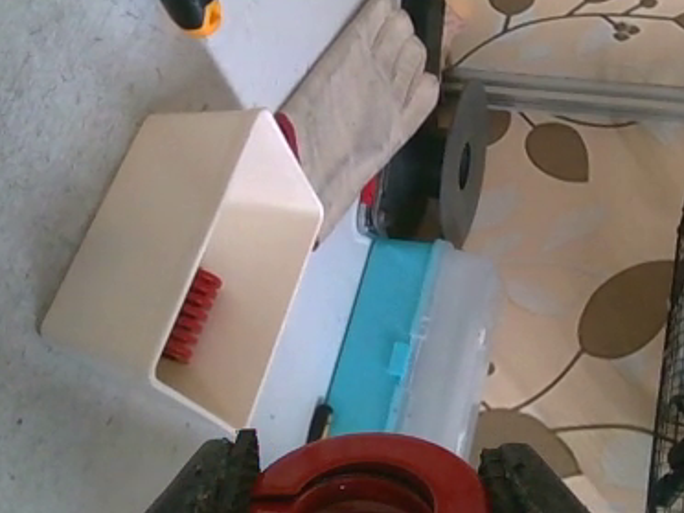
- depth order the spot at pixel column 199, row 175 vs the spot at pixel column 307, row 56 - farther: The spot at pixel column 307, row 56.
- the spot at pixel column 410, row 138 depth value: 74.3 centimetres.
- front-most of the spot at pixel column 521, row 116, the spot at pixel column 41, row 78: The spot at pixel column 41, row 78.
